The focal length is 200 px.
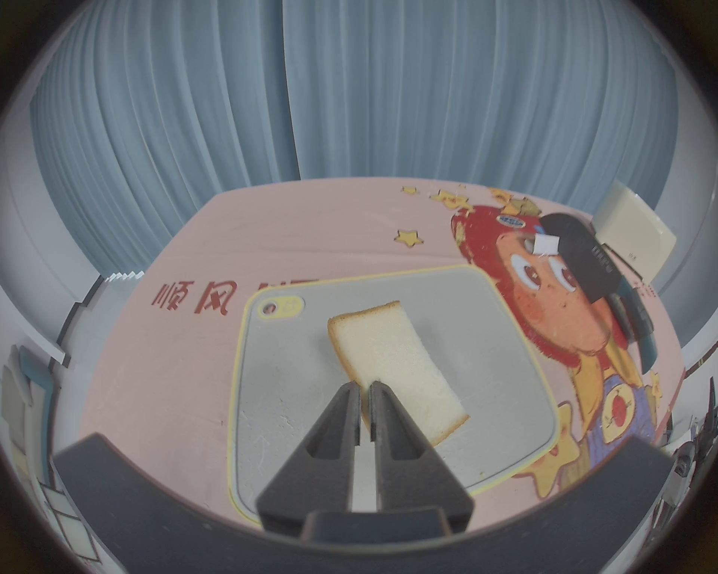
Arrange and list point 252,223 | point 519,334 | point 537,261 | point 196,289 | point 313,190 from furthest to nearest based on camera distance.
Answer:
1. point 313,190
2. point 252,223
3. point 537,261
4. point 196,289
5. point 519,334

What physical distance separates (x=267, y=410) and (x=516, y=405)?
19.2cm

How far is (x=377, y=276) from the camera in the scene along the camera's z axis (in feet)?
0.67

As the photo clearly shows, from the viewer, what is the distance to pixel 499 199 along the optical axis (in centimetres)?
35.4

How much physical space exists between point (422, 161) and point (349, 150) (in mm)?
338

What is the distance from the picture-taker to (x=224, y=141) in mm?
662

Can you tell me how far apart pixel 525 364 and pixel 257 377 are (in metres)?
0.23

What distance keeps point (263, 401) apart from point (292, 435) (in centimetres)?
3.4

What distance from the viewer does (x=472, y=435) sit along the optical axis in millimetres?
105

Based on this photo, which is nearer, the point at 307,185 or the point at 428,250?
the point at 428,250

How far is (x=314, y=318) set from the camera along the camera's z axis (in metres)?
0.17

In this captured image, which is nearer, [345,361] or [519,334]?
[345,361]

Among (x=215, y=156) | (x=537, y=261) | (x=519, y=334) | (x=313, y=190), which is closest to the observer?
(x=519, y=334)

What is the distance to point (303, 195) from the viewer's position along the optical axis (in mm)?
347

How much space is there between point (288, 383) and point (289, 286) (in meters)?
0.10

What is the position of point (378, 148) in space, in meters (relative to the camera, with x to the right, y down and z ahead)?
(0.084, -0.626, 0.765)

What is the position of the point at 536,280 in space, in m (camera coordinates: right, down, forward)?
(0.230, -0.009, 0.200)

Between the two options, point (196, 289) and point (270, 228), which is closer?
point (196, 289)

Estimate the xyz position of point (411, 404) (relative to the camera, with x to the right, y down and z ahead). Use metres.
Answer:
(0.024, 0.054, 0.080)

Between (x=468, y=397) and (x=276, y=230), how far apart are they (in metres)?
0.30

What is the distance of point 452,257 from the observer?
0.23 meters

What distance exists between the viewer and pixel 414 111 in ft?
2.00

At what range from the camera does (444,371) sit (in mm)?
136
